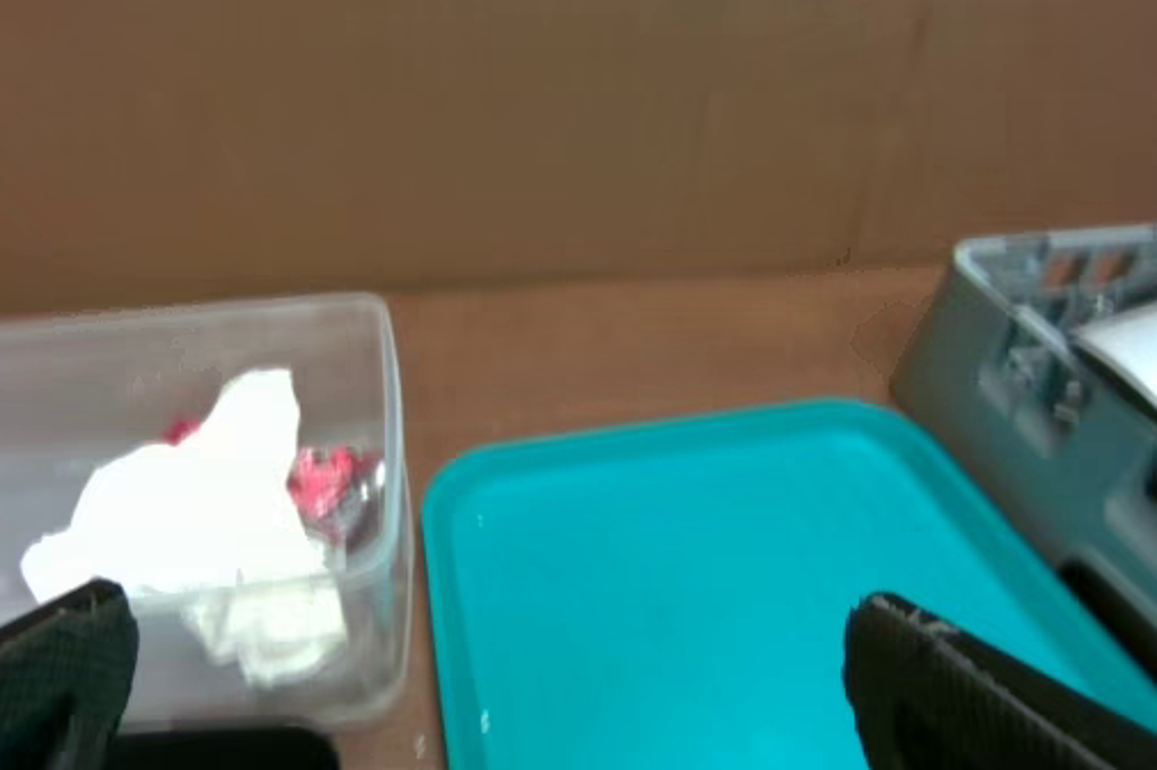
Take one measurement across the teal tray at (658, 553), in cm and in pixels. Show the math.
Physical size ≈ 31.0 cm
Opposite edges: (432, 604), (1052, 575)
Size in pixels = √((1052 - 432)² + (604 - 575)²) = 621 px
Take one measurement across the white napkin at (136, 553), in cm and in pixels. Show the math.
Physical size ≈ 14.2 cm
Opposite edges: (25, 578), (298, 519)
Size in pixels = √((298 - 25)² + (578 - 519)²) = 279 px
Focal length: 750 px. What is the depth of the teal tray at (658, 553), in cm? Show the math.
Distance = focal length · physical size / size in pixels = 750 · 31.0 / 621 = 37.4 cm
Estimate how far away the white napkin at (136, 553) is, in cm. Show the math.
Distance = focal length · physical size / size in pixels = 750 · 14.2 / 279 = 38.2 cm
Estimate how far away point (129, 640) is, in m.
0.09
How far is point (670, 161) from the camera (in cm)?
55.5
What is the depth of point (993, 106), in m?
0.55
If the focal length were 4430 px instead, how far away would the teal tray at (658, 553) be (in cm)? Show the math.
Distance = focal length · physical size / size in pixels = 4430 · 31.0 / 621 = 221.1 cm
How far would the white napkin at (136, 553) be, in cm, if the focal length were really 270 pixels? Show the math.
Distance = focal length · physical size / size in pixels = 270 · 14.2 / 279 = 13.7 cm
